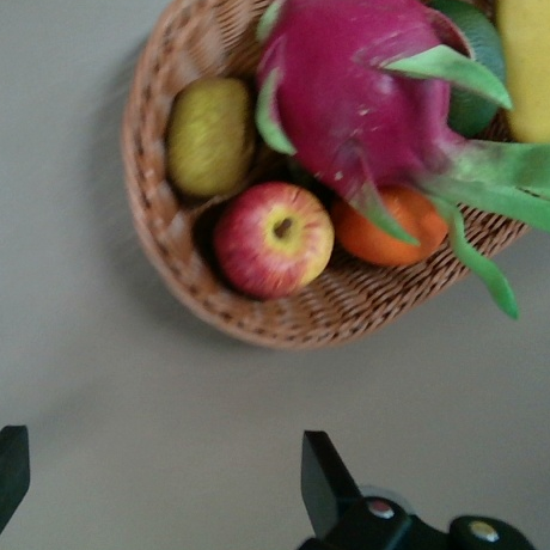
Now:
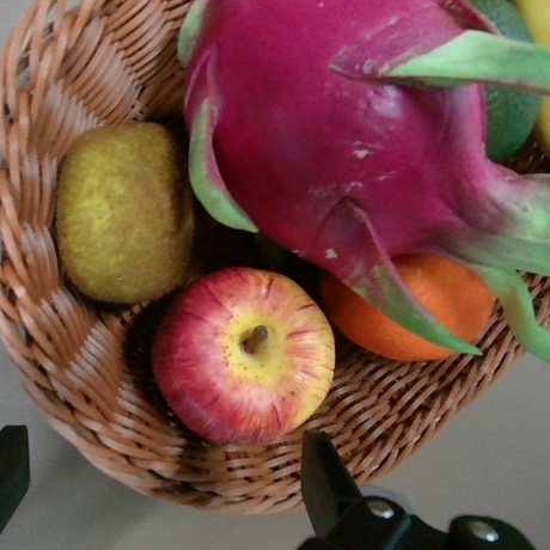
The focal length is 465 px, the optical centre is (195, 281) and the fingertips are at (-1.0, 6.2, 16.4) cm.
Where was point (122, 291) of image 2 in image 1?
[205, 184]
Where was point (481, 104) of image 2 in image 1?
[443, 92]
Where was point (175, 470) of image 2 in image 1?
[220, 303]
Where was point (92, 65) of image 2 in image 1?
[204, 37]
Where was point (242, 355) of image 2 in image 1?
[274, 235]
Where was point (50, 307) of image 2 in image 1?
[159, 190]
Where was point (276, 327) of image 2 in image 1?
[298, 220]
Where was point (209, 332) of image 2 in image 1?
[255, 218]
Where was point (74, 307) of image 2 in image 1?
[170, 195]
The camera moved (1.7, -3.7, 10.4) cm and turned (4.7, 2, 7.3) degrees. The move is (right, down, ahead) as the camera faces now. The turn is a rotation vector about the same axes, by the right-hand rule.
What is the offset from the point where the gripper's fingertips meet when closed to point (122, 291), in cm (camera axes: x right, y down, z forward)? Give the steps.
Match in image 1: (205, 184)
Lens distortion: small
With the camera's turn undone = (205, 184) rotated by (-4.7, -2, -7.3) degrees = (179, 224)
Shift in y = 224 - 291 = -67 px
Pixels from centre = 224 - 281 = -57 px
Depth = (focal length * move down - pixels from centre * move ahead) / shift = (465 * (-3.7) - (-57) * 10.4) / (-67) = (-1720.5 - (-592.8)) / (-67) = -1127.7 / (-67) = 16.8 cm
Right of the camera = (x - centre x) * depth / focal length = (122 - 195) * 16.8 / 465 = -2.6 cm
Down from the camera = (y - centre y) * depth / focal length = (291 - 281) * 16.8 / 465 = 0.4 cm
From the fingertips = (right, down, depth) - fingertips = (-2.6, 0.4, 16.8) - (-1.0, 6.2, 16.4) = (-1.6, -5.8, 0.4) cm
Between the fingers? no
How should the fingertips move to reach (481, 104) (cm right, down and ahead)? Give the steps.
Match in image 1: (443, 92)
Lens distortion: small
With the camera's turn undone = (443, 92) rotated by (-4.7, -2, -7.3) degrees = (393, 111)
Shift in x = 393 - 481 = -88 px
Pixels from centre = 393 - 195 = 198 px
Depth = (focal length * move right - pixels from centre * move ahead) / shift = (465 * 1.7 - 198 * 10.4) / (-88) = (790.5 - 2059.2) / (-88) = -1268.7 / (-88) = 14.4 cm
Right of the camera = (x - centre x) * depth / focal length = (481 - 195) * 14.4 / 465 = 8.9 cm
Down from the camera = (y - centre y) * depth / focal length = (104 - 281) * 14.4 / 465 = -5.5 cm
From the fingertips = (right, down, depth) - fingertips = (8.9, -5.5, 14.4) - (-1.0, 6.2, 16.4) = (9.9, -11.7, -2.0) cm
Between the fingers? no
